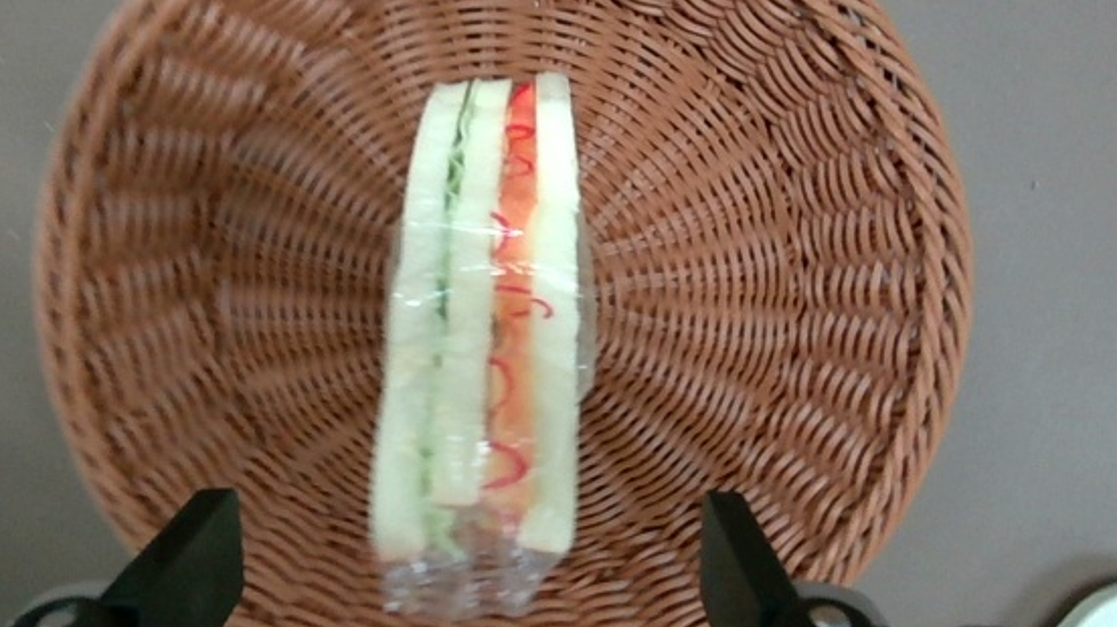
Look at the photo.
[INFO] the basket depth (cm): 27.7
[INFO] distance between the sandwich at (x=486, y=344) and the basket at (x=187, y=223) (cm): 13.9
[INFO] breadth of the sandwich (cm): 5.5
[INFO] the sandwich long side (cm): 15.4
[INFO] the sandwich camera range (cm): 20.1
